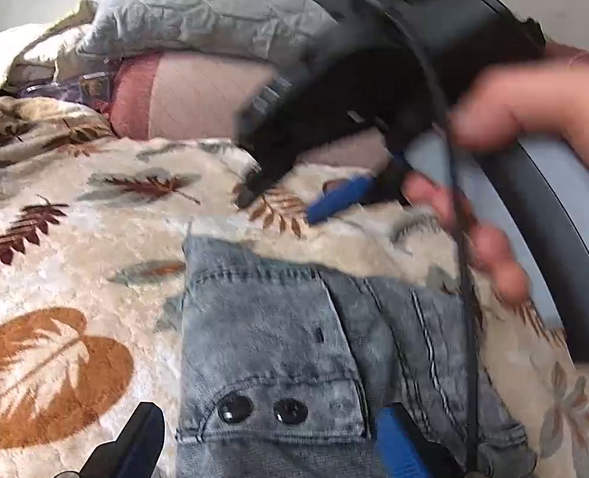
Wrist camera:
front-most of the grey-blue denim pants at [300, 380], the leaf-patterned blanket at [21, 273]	grey-blue denim pants
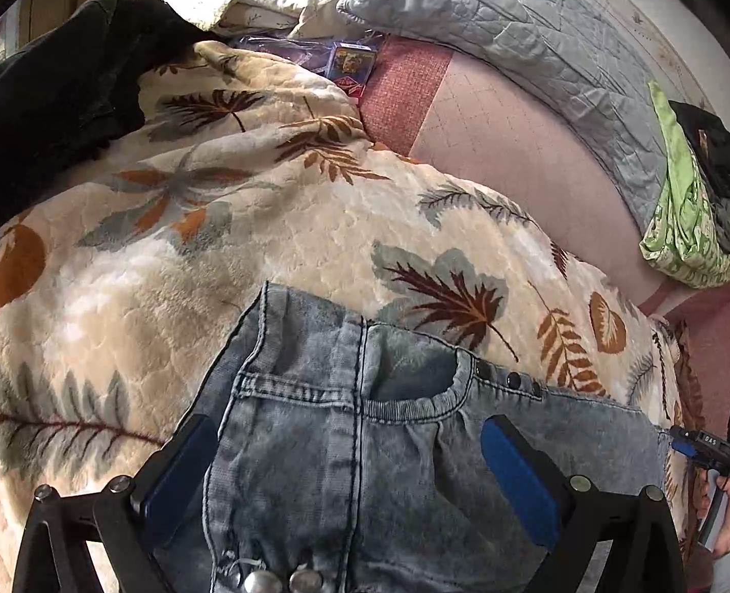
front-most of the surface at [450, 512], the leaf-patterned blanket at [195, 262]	surface at [450, 512]
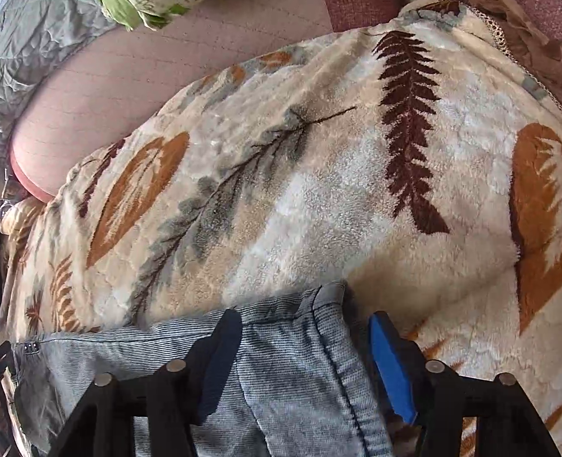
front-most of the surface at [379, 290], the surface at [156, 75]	surface at [379, 290]
